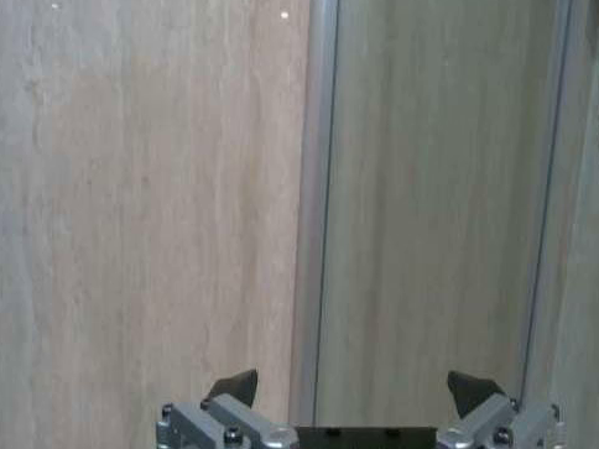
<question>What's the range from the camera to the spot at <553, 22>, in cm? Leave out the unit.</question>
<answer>34.9</answer>
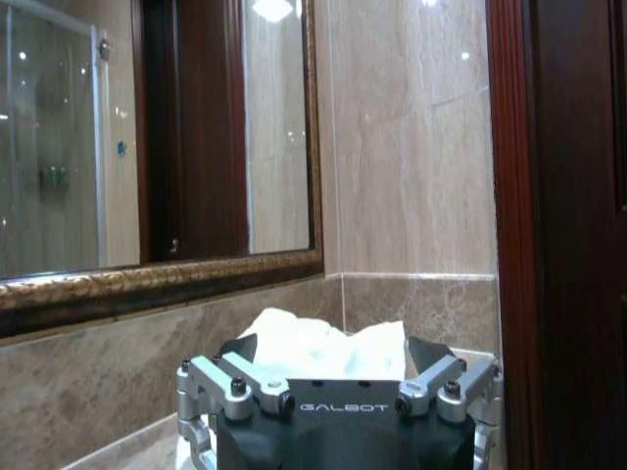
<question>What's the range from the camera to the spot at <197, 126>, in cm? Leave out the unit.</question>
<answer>145.7</answer>
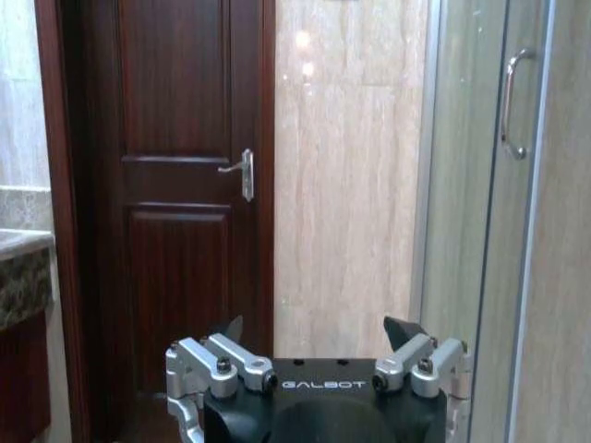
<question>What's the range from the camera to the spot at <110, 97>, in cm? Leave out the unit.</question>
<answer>116.9</answer>
